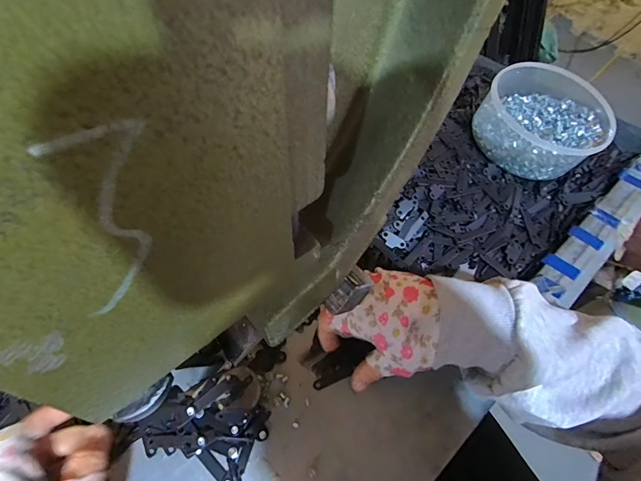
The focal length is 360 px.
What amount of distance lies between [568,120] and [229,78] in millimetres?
549

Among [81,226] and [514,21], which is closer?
[81,226]

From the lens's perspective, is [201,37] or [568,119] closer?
[201,37]

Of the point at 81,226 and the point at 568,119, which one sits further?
the point at 568,119

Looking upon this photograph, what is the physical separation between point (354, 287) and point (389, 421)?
211mm

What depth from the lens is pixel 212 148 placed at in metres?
0.072

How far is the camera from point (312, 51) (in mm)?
77

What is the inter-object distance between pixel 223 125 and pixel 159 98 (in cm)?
1.5

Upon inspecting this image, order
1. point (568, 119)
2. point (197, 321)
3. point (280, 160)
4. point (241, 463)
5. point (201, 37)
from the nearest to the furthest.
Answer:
point (201, 37)
point (280, 160)
point (197, 321)
point (241, 463)
point (568, 119)

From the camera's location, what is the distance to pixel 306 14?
70 millimetres

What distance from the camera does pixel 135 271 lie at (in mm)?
80

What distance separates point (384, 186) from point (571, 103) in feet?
1.641

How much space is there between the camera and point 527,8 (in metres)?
1.466

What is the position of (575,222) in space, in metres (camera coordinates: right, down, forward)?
(0.302, -0.023, 0.450)

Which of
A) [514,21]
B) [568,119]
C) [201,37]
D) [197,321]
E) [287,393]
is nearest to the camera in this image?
[201,37]

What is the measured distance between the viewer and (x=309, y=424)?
32.4cm

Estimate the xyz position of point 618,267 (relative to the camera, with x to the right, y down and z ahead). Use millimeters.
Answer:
(649, 55, 836)

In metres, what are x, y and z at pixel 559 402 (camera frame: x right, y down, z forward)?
(0.176, 0.119, 0.288)

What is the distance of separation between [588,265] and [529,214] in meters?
0.080

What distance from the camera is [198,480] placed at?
0.300 m

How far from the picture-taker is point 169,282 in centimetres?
9.2

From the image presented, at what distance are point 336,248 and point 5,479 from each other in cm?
24.0

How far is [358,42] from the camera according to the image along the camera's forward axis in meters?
0.121
